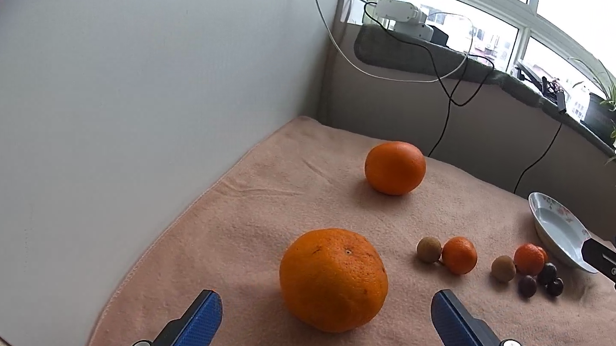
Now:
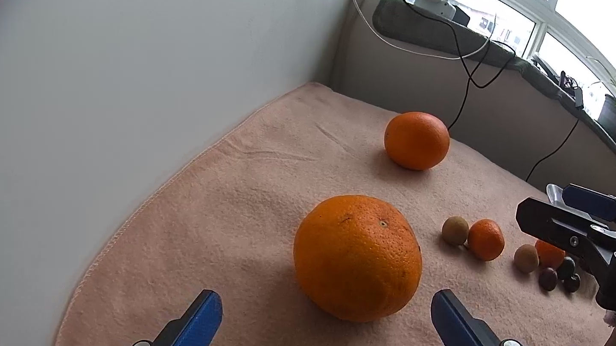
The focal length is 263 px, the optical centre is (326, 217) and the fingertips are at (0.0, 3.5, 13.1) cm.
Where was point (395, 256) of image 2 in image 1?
[357, 278]
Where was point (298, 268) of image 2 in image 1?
[283, 291]
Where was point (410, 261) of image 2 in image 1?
[371, 281]
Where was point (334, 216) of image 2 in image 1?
[307, 248]
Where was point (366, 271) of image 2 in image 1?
[333, 291]
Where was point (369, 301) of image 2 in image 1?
[337, 316]
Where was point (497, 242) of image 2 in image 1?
[469, 257]
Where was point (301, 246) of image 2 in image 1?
[284, 273]
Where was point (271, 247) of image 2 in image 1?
[264, 273]
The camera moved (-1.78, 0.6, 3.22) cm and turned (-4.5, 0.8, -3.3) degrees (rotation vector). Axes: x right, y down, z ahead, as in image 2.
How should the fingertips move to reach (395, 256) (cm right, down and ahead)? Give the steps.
In image 1: (357, 278)
Lens distortion: small
Without the rotation = (357, 278) rotated by (4.5, -0.8, 3.3) degrees = (350, 258)
Parallax in x = 350 − 395 = -45 px
Pixels from centre = 350 − 326 = 24 px
Depth = (focal length × move right − pixels from centre × move ahead) ÷ parallax = (263 × (-1.78) − 24 × 3.22) ÷ (-45) = (-468.14 − 77.28) ÷ (-45) = -545.42 ÷ (-45) = 12.1 cm
Right of the camera = (x − centre x) × depth ÷ focal length = (395 − 326) × 12.1 ÷ 263 = 3.2 cm
Down from the camera = (y − centre y) × depth ÷ focal length = (256 − 217) × 12.1 ÷ 263 = 1.8 cm
Offset = (right, down, depth) − fingertips = (3.2, 1.8, 12.1) − (0.0, 3.5, 13.1) = (3.2, -1.7, -1.0) cm
Is that point where the fingertips would close? no
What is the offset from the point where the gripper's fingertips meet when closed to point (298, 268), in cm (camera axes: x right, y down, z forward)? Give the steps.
In image 1: (283, 291)
Lens distortion: too large to triangulate
Depth by eye ≈ 12.7 cm
Right of the camera = (x − centre x) × depth ÷ focal length = (298 − 326) × 12.7 ÷ 263 = -1.4 cm
Down from the camera = (y − centre y) × depth ÷ focal length = (268 − 217) × 12.7 ÷ 263 = 2.5 cm
Offset = (right, down, depth) − fingertips = (-1.4, 2.5, 12.7) − (0.0, 3.5, 13.1) = (-1.4, -1.0, -0.4) cm
Is that point where the fingertips would close? maybe
